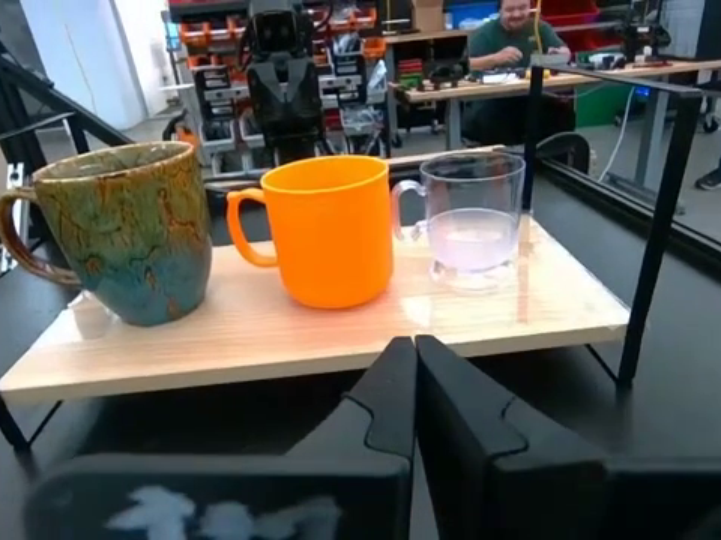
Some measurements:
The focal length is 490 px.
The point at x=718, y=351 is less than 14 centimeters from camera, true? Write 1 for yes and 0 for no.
0
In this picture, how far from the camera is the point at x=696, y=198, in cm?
281.0 centimeters.
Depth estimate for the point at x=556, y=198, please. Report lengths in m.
0.625 meters.
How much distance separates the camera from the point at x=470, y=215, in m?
0.343 meters.
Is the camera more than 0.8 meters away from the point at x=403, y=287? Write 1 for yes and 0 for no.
0
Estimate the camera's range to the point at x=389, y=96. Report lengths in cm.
263.4 centimeters.
